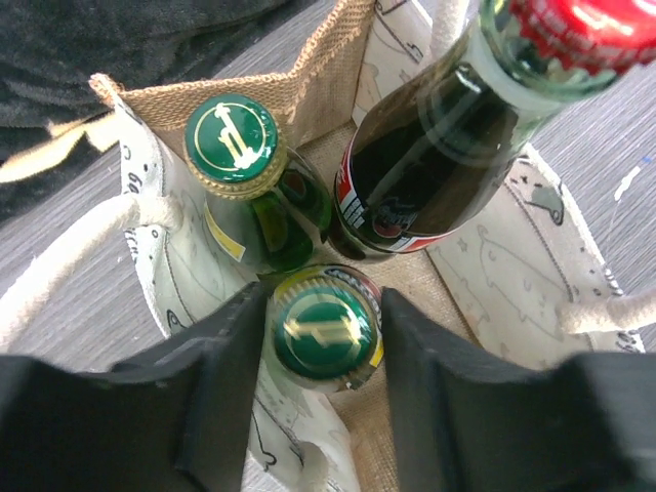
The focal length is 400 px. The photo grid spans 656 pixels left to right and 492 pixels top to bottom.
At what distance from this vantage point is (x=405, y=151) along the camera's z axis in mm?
118

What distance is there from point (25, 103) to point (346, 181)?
0.22 metres

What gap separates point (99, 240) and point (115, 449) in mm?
86

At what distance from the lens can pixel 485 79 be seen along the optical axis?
7.6 centimetres

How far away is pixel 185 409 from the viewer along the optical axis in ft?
0.21

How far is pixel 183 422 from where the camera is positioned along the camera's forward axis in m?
0.07

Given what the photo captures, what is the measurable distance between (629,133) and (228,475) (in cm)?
37.7

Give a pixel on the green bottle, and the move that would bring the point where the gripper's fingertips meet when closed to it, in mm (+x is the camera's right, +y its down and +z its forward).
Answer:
(326,333), offset (2, 10, -21)

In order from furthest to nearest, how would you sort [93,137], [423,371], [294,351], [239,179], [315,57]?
[93,137], [315,57], [294,351], [239,179], [423,371]

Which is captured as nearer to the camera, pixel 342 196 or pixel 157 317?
pixel 157 317

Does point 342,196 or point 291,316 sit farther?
point 342,196

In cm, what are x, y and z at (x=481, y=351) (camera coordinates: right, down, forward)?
(3.4, 2.3, 9.0)

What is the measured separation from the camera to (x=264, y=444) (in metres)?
0.14

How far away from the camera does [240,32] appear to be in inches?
11.52

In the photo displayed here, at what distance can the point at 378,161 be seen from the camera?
132 millimetres

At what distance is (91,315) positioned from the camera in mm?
280

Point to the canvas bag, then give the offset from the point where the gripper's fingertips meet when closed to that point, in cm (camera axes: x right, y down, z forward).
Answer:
(308, 87), offset (-0.6, -8.4, 1.7)

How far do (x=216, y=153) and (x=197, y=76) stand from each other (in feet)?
0.73

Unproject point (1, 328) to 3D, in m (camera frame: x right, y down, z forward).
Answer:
(-0.078, 0.019, 0.094)
